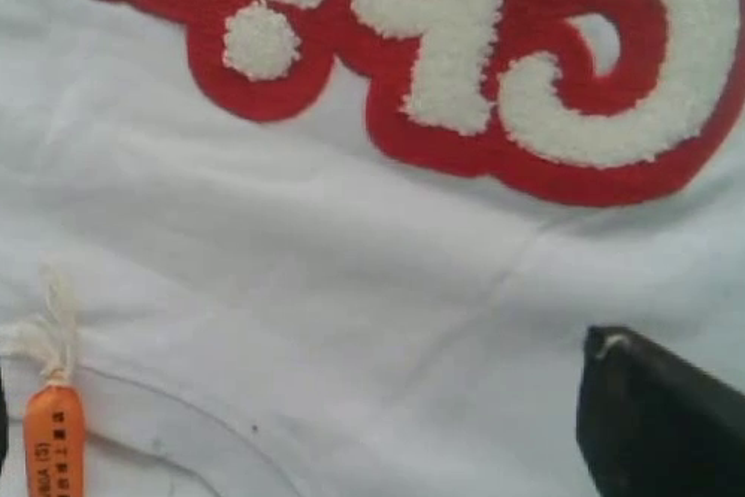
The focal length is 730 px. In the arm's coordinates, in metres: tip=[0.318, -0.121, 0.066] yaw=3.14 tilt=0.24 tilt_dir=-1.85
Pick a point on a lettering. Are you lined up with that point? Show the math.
Lettering: at (435, 0)
Where the gripper would land: (269, 274)
Error right in the picture ≈ 0.043 m
Error up in the picture ≈ 0.071 m
Picture right, in the arm's axes = (cos(yaw), sin(yaw)) = (cos(3.14), sin(3.14)) = (-1.000, 0.002)
Picture up, in the arm's axes = (-sin(yaw), cos(yaw)) = (-0.002, -1.000)
Move = error right * picture right + error up * picture up = 0.043 * (-1.000, 0.002) + 0.071 * (-0.002, -1.000) = (-0.043, -0.071) m
New position = tip + move = (0.318, -0.121) + (-0.043, -0.071) = (0.275, -0.192) m
Distance to move = sqrt((-0.043)^2 + (-0.071)^2) = 0.083 m
Lined up (within 0.02 m)? 0.083 >= 0.02, so no
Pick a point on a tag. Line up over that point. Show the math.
Tag: at (57, 463)
Where the gripper would land: (269, 274)
Error right in the picture ≈ -0.053 m
Error up in the picture ≈ -0.044 m
Picture right, in the arm's axes = (cos(yaw), sin(yaw)) = (cos(3.14), sin(3.14)) = (-1.000, 0.002)
Picture up, in the arm's axes = (-sin(yaw), cos(yaw)) = (-0.002, -1.000)
Move = error right * picture right + error up * picture up = -0.053 * (-1.000, 0.002) + (-0.044) * (-0.002, -1.000) = (0.053, 0.044) m
New position = tip + move = (0.318, -0.121) + (0.053, 0.044) = (0.371, -0.077) m
Distance to move = sqrt(0.053^2 + 0.044^2) = 0.069 m
Lined up already (within 0.02 m)? 0.069 >= 0.02, so no
